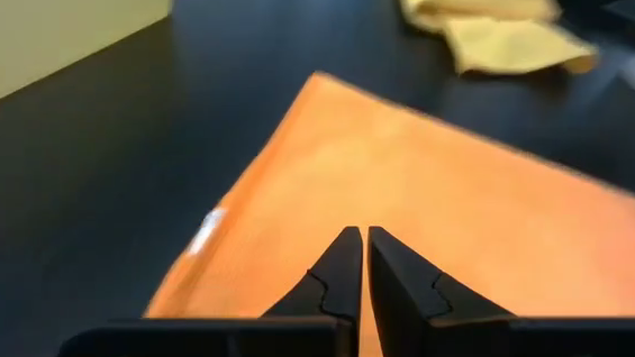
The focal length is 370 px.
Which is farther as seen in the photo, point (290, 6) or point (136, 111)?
point (290, 6)

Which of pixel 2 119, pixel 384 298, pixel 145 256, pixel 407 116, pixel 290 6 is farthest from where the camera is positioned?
pixel 290 6

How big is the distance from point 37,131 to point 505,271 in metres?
0.222

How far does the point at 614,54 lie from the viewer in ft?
1.196

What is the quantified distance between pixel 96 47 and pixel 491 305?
0.227 metres

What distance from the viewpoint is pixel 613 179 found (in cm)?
23.5

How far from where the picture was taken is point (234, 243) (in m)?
0.150

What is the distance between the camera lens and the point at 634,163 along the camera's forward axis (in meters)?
0.250

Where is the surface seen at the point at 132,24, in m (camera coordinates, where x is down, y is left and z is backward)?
(-0.090, 0.108, -0.217)

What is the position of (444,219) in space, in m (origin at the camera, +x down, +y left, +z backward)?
(0.021, -0.065, -0.183)

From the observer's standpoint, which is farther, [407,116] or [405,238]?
[407,116]

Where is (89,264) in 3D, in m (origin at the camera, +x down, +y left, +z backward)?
(0.031, 0.081, -0.131)

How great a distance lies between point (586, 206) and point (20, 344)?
272 mm

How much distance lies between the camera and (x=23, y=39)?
0.535ft

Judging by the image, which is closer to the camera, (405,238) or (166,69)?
(405,238)

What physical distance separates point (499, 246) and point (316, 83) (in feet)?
0.466

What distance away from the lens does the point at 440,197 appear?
19.2 centimetres

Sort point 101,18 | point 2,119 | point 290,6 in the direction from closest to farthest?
point 2,119
point 101,18
point 290,6

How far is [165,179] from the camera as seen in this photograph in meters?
0.161

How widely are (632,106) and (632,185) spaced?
116mm

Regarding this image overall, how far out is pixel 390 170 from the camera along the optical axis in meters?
0.198

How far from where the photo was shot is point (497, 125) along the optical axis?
0.804 ft

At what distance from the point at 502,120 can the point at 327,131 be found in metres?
0.132
